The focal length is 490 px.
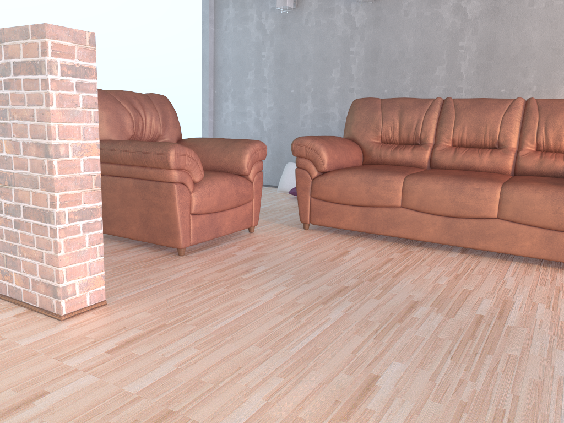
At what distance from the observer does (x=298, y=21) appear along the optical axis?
16.8 feet

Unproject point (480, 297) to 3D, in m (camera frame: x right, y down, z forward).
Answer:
(0.90, 0.39, 2.21)

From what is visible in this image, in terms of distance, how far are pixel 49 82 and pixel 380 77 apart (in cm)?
367

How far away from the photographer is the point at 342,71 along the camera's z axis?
4.96m

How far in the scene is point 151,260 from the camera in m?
2.61

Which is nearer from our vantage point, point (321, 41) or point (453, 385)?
point (453, 385)

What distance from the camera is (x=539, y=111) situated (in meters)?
3.27

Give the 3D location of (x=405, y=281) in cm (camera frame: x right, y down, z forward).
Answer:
(60, 34, 240)

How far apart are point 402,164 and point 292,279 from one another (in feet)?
5.38

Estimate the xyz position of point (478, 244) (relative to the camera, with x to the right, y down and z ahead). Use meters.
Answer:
(1.15, 0.19, 2.85)

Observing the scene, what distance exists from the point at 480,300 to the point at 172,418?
1.49m

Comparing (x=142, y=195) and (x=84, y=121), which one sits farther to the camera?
(x=142, y=195)

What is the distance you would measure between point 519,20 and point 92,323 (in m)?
4.07

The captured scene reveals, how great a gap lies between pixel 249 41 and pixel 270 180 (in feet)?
5.17

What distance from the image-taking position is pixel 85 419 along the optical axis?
1.24 metres

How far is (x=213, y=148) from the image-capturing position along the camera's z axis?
3.26 meters

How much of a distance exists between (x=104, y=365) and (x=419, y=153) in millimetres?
2707

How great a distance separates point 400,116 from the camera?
146 inches

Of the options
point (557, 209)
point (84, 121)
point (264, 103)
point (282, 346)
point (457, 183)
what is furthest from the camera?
point (264, 103)

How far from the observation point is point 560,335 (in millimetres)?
1830

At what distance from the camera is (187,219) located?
2679mm

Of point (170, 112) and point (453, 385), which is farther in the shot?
point (170, 112)

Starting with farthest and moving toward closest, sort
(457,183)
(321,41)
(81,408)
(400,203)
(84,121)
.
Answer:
(321,41) > (400,203) > (457,183) > (84,121) > (81,408)
